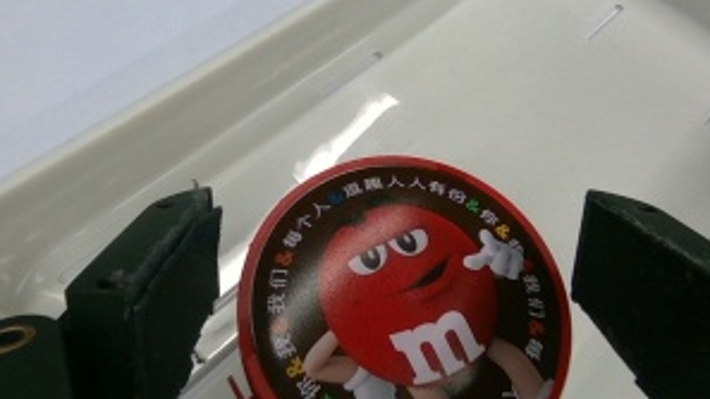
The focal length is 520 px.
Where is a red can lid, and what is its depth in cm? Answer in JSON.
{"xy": [405, 309], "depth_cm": 9.5}
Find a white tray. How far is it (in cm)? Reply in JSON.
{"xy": [574, 51], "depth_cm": 23.9}
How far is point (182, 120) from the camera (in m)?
0.177
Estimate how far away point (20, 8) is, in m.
0.223
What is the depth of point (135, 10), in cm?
22.8
